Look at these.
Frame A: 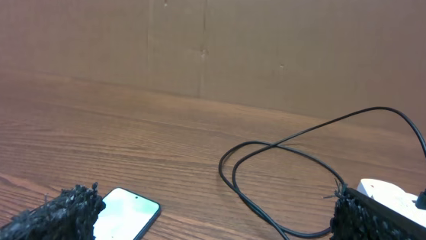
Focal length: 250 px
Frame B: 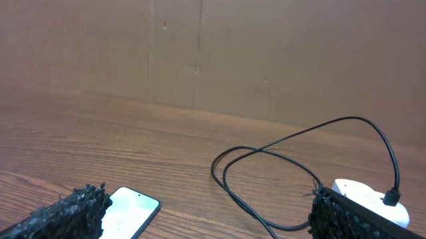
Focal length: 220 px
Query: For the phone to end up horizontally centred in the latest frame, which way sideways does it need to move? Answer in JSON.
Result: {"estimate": "right"}
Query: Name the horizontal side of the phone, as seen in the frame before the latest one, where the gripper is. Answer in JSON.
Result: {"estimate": "right"}
